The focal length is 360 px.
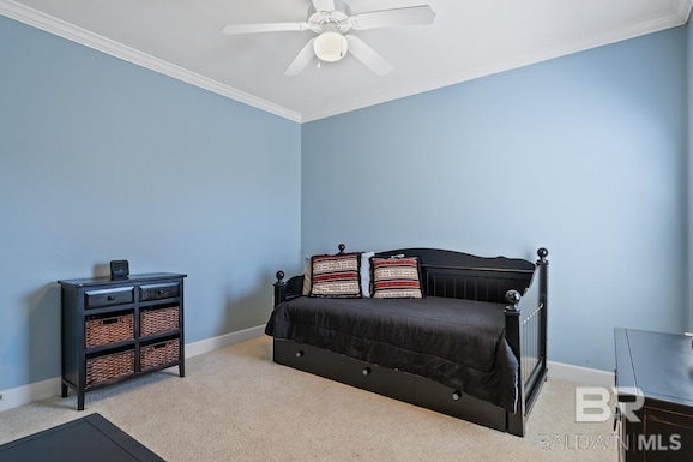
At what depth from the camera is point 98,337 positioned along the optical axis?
8.02ft

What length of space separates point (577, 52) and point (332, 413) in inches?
123

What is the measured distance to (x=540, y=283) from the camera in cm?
275

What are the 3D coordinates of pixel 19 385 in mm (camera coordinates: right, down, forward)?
(-2145, 1017, 2399)

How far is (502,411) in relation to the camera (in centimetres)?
203

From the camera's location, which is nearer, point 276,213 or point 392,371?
point 392,371

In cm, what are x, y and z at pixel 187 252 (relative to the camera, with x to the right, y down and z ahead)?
(-146, 20, 335)

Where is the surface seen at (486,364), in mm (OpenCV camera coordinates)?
(789, 752, 2027)

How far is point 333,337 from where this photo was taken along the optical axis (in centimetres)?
271

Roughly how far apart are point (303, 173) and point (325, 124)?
0.64 m

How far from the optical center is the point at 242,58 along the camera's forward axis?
304 centimetres

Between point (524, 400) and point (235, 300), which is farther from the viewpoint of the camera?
point (235, 300)

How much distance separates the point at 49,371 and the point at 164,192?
5.05 ft

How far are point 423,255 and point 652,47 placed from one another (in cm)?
222

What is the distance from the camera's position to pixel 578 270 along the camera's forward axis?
8.86 feet

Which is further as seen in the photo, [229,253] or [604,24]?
[229,253]

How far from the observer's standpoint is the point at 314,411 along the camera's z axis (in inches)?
90.2

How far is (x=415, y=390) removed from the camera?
238cm

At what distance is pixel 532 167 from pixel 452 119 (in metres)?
0.85

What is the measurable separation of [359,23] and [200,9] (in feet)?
3.56

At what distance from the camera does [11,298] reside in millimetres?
2385

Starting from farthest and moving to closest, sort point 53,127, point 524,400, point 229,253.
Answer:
point 229,253 → point 53,127 → point 524,400

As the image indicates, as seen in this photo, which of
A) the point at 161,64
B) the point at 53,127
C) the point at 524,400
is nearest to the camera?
the point at 524,400
